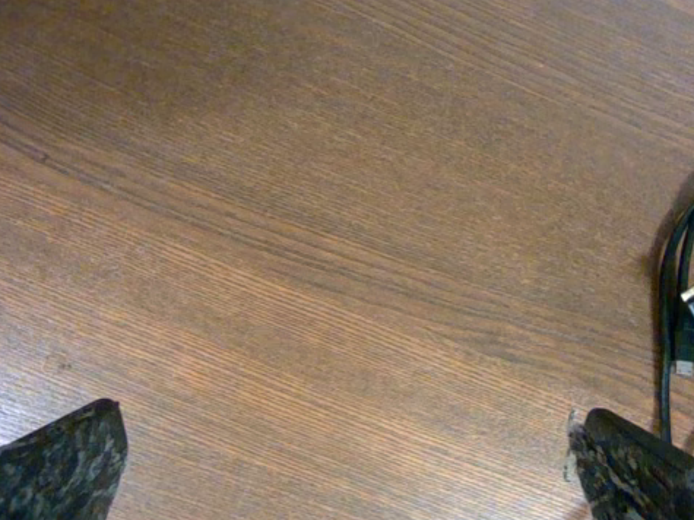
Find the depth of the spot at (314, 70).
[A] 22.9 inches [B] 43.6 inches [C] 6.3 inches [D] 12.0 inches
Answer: D
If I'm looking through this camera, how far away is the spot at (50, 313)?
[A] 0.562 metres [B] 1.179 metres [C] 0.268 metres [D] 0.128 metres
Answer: C
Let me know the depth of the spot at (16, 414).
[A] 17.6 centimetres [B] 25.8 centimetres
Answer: B
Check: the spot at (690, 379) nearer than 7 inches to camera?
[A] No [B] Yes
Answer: A
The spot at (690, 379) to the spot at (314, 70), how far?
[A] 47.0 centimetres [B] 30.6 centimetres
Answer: B
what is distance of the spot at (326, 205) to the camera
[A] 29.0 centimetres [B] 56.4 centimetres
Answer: A
